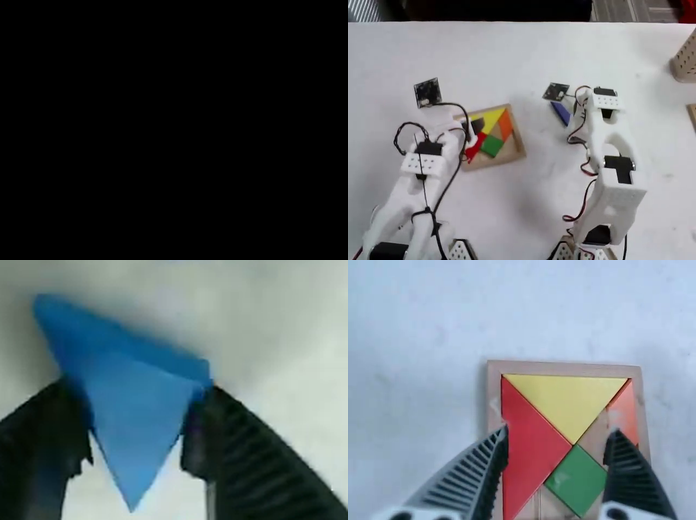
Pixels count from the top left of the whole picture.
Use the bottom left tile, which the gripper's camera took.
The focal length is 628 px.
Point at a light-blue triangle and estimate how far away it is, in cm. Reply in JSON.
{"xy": [132, 381], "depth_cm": 11.1}
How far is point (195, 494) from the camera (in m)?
0.13
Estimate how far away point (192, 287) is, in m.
0.11
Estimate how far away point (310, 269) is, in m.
0.11
